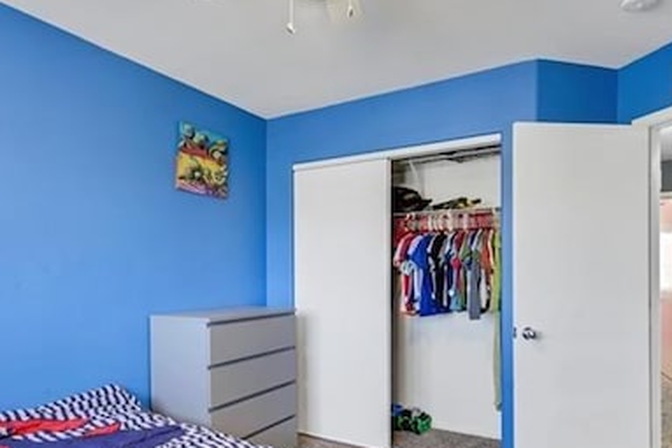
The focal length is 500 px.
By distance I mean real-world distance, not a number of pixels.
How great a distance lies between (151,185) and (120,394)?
1186 mm

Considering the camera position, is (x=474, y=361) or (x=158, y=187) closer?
(x=158, y=187)

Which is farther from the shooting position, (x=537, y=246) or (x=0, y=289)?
(x=537, y=246)

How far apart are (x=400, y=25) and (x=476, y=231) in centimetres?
152

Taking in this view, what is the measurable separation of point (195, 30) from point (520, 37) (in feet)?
5.32

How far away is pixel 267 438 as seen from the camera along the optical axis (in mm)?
2952

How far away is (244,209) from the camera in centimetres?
364

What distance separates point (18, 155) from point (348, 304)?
82.7 inches

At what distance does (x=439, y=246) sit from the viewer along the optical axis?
348 centimetres

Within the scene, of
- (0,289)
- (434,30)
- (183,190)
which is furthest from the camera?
(183,190)

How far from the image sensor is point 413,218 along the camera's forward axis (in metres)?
3.67

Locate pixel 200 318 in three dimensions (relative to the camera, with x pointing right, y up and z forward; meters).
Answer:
(-0.74, -0.53, 2.68)

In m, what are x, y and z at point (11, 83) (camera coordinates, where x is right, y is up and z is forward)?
(-1.48, 0.63, 2.27)

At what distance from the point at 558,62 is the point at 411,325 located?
207 cm

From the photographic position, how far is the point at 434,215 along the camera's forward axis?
3.59 m

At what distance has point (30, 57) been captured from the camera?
235 cm

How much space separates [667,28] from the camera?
2514 millimetres

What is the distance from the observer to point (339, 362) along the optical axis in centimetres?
341

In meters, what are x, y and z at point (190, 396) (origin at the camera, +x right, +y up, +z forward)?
(-0.80, -0.95, 2.65)

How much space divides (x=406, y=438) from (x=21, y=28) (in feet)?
10.9

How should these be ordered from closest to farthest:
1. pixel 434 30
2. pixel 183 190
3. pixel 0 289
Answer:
1. pixel 0 289
2. pixel 434 30
3. pixel 183 190

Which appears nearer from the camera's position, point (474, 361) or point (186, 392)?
point (186, 392)

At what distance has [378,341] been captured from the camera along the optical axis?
3.28 m
